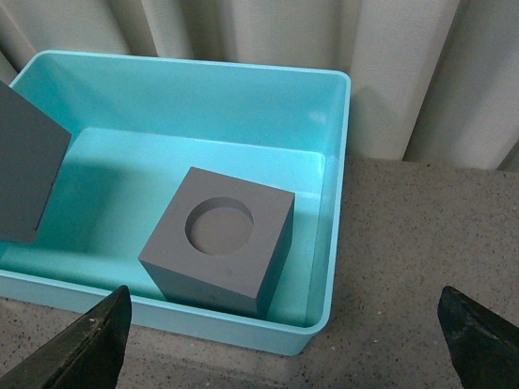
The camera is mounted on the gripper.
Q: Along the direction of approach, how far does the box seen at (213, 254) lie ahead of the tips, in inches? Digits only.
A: 5.7
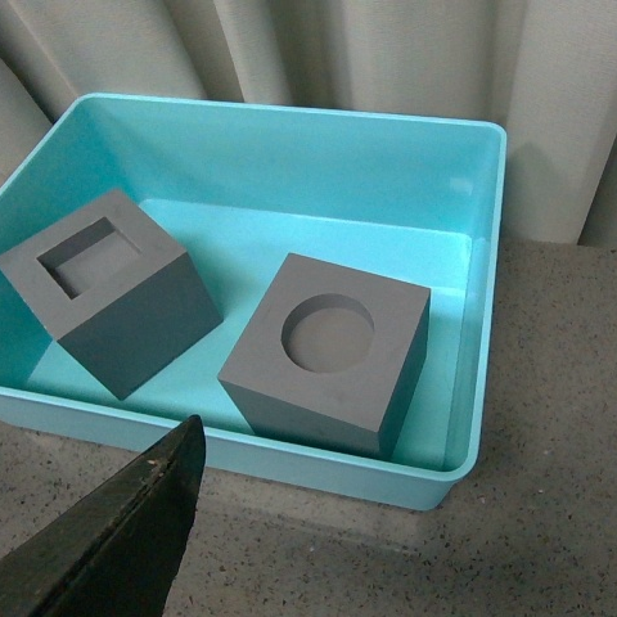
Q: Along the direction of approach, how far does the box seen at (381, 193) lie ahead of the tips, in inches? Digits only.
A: 12.7
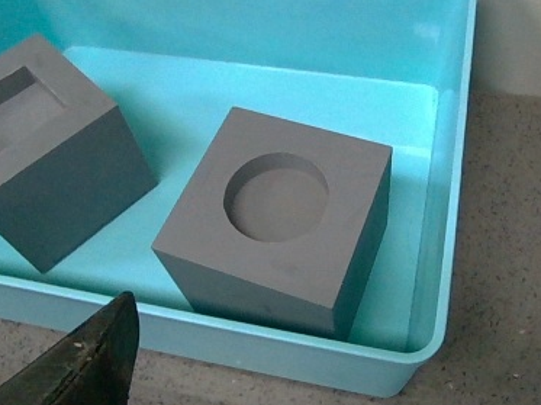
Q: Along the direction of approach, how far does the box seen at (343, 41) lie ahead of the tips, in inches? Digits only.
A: 12.7
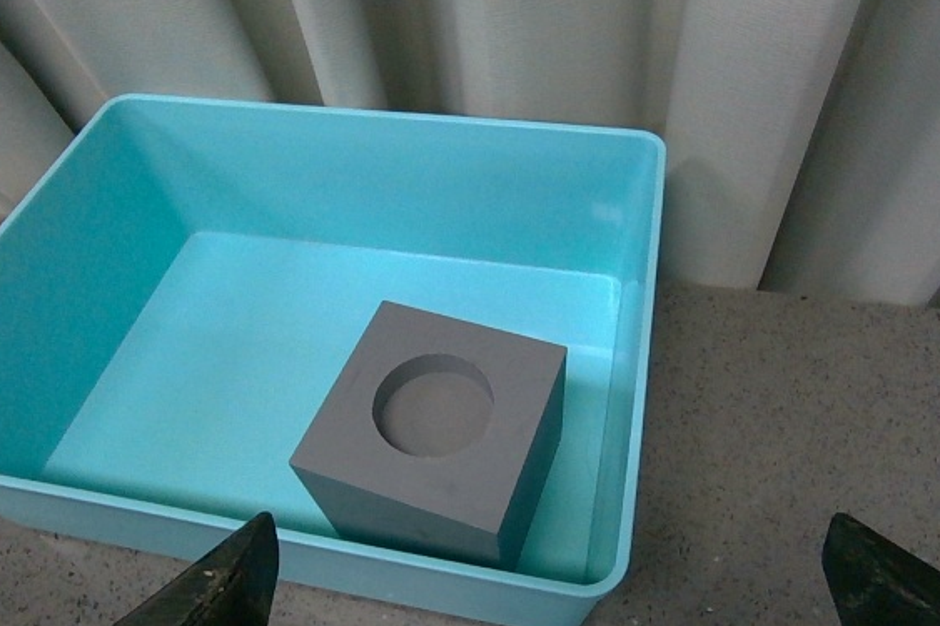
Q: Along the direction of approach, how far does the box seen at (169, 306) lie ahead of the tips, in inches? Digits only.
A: 12.5
